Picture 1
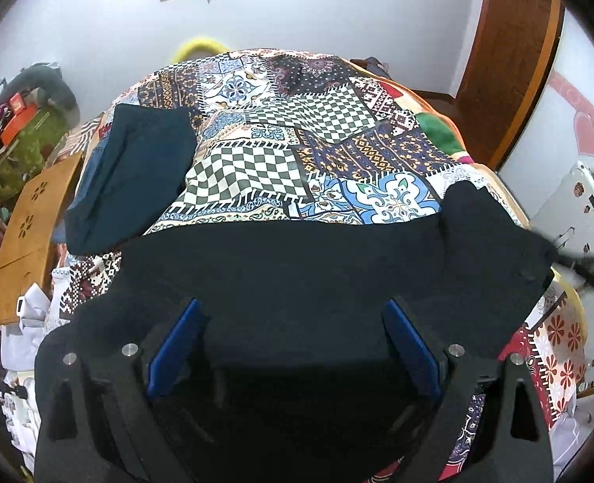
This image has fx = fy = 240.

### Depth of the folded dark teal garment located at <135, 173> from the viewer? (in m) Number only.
0.343

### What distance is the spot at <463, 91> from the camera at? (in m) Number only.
1.463

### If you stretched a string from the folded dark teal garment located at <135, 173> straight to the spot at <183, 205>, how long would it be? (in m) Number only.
0.192

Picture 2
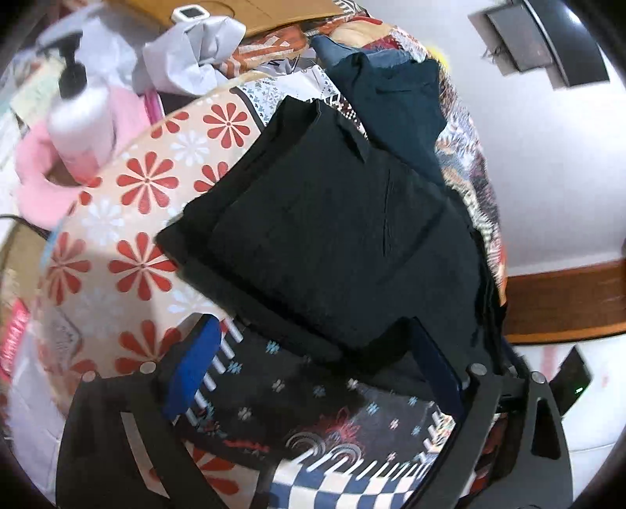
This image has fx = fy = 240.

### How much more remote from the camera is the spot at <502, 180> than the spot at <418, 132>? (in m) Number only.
0.951

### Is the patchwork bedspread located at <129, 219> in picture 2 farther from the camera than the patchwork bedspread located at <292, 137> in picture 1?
No.

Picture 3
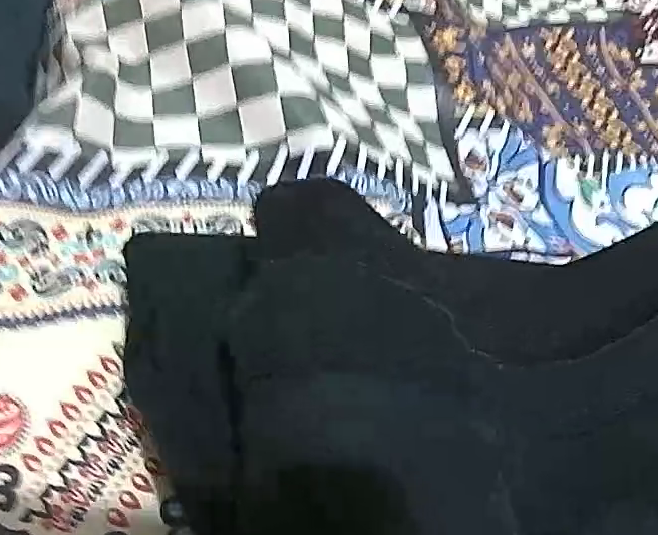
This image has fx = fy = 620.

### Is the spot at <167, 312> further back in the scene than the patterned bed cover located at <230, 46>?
No.

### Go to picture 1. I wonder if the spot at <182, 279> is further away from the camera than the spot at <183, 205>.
No.

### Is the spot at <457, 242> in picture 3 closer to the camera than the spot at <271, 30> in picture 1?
Yes.

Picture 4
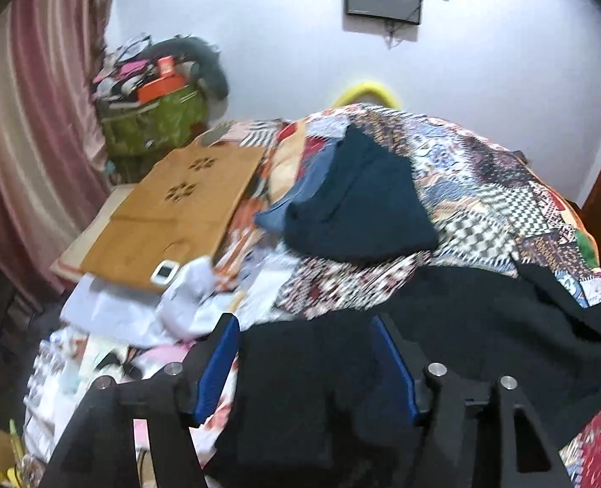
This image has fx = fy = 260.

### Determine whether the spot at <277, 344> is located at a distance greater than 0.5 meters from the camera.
No.

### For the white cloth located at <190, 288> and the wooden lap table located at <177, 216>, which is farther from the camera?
wooden lap table

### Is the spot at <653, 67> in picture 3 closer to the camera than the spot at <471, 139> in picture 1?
Yes.

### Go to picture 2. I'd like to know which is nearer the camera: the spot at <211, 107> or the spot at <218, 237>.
spot at <218, 237>

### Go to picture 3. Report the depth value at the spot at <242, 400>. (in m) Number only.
0.119

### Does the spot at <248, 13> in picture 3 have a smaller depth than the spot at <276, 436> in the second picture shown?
No.

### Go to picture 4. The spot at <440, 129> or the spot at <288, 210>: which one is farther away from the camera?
spot at <440, 129>

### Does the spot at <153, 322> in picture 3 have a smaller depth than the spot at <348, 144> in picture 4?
Yes.

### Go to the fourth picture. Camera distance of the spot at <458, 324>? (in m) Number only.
0.214

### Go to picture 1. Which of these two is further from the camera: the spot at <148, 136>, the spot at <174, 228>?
spot at <148, 136>

